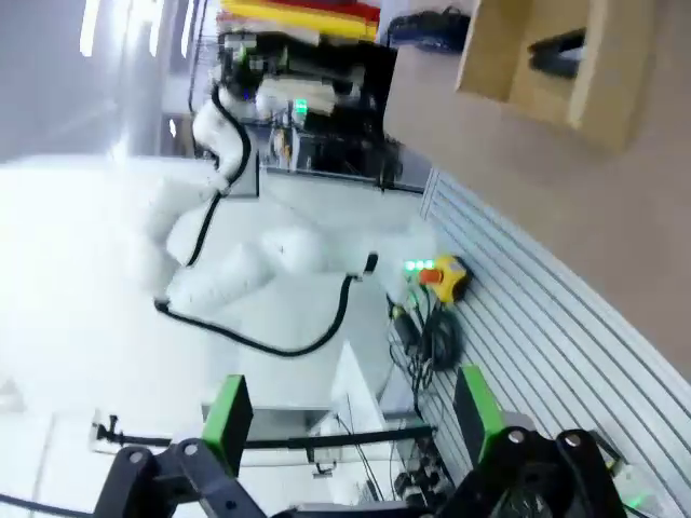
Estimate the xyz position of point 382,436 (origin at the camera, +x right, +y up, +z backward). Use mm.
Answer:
(66, -306, -658)

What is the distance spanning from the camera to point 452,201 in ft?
2.88

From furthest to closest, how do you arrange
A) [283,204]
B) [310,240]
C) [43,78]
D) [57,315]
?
[43,78]
[57,315]
[283,204]
[310,240]

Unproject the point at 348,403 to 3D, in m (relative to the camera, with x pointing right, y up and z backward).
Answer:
(0.007, -0.444, -1.218)

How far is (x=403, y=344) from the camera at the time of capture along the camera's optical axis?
1.02 metres

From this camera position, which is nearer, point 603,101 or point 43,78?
point 603,101

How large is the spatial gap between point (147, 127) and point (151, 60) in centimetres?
91.8

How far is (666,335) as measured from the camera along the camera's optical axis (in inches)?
10.79

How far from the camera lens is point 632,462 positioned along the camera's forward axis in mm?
383

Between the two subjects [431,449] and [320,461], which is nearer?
[431,449]

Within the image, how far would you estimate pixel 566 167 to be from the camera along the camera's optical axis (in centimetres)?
41.1

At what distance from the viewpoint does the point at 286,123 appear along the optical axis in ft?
9.55

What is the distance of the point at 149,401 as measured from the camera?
5.545ft

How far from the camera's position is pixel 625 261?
330mm

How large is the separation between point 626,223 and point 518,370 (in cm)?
39.6

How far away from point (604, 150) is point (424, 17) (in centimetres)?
40.4

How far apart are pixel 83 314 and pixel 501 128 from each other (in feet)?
5.95

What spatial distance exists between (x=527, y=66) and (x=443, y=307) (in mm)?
572

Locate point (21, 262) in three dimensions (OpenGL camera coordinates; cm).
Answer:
(-153.4, 1.7, -139.1)

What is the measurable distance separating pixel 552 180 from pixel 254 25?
167.2 cm

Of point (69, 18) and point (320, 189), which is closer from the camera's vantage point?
point (320, 189)

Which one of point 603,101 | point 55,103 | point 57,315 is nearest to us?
point 603,101

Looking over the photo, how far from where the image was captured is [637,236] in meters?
0.32
